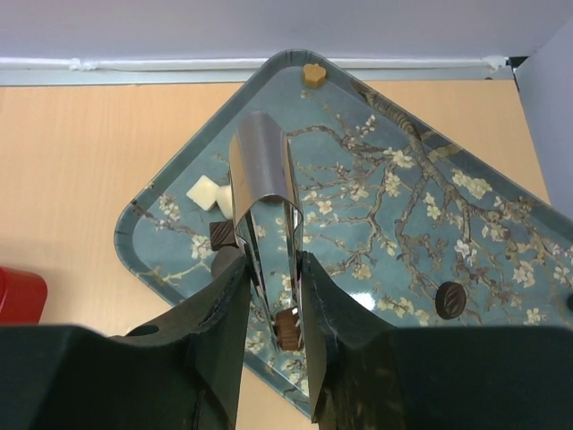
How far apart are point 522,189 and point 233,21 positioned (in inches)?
13.95

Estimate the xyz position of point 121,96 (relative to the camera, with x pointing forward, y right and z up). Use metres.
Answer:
(0.393, -0.187, 0.135)

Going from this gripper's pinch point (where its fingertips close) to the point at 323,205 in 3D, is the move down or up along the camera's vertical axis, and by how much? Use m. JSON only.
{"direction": "up", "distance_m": 0.031}

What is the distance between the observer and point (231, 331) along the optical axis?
0.314 ft

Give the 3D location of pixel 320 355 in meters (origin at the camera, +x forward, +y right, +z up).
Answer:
(0.067, 0.006, -0.026)

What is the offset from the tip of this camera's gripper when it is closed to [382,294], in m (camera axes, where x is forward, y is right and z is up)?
(0.188, 0.095, -0.054)

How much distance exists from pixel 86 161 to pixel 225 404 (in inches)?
14.11

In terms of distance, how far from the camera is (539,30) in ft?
1.34

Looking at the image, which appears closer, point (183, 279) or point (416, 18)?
point (183, 279)

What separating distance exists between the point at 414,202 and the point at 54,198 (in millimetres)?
368

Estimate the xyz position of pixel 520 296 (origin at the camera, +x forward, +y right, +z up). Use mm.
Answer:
(346, 230, -79)

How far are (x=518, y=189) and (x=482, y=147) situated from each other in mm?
63

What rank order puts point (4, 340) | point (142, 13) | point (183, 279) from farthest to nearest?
1. point (142, 13)
2. point (183, 279)
3. point (4, 340)

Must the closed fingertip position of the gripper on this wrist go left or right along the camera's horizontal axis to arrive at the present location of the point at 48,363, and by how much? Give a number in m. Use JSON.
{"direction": "left", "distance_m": 0.016}

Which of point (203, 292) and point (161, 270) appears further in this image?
point (161, 270)

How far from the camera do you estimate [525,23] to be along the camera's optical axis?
40.0 centimetres

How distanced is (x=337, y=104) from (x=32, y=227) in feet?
1.12

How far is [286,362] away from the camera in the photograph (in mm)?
315

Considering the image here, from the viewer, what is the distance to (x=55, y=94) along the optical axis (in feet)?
1.27

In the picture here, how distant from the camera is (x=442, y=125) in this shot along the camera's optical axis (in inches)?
15.93

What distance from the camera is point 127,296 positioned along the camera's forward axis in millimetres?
330

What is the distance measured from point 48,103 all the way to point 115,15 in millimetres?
122

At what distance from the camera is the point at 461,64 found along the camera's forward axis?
44.3 cm

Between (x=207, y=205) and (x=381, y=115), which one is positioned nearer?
(x=207, y=205)

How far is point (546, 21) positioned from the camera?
1.306ft

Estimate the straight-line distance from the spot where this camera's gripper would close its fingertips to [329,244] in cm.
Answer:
20.5

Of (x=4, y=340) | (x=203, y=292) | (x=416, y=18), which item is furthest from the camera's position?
(x=416, y=18)
